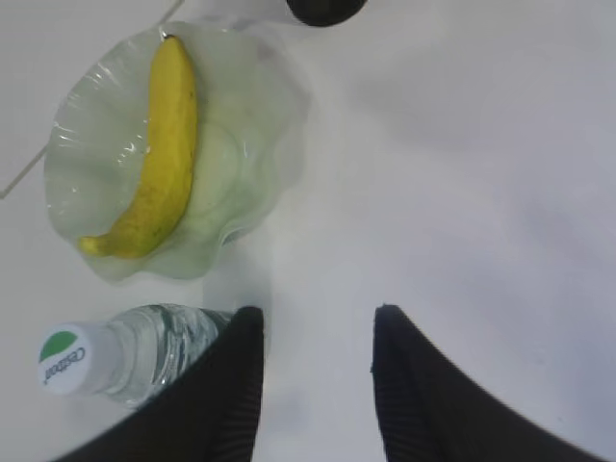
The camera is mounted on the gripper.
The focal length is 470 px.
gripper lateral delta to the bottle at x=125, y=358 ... 4 in to the left
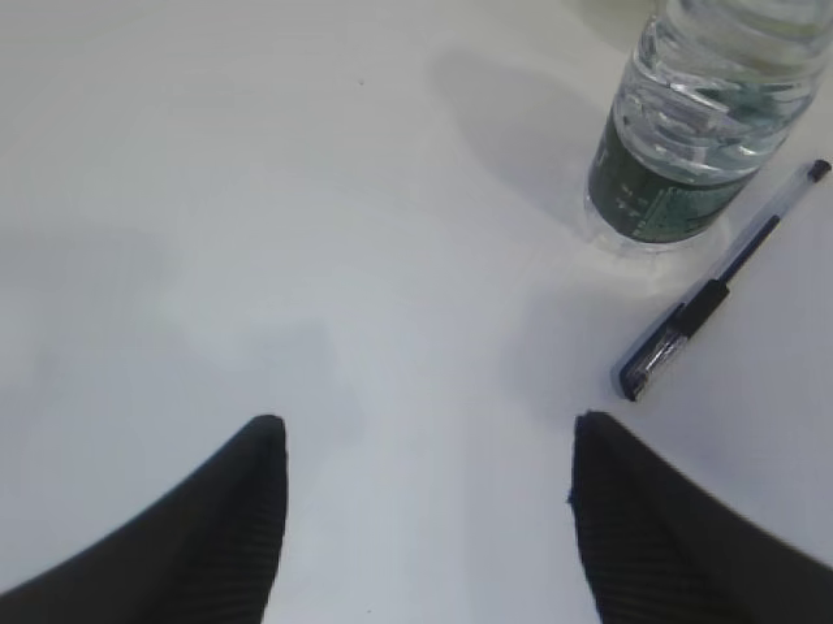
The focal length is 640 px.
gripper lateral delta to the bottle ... 3 in to the right
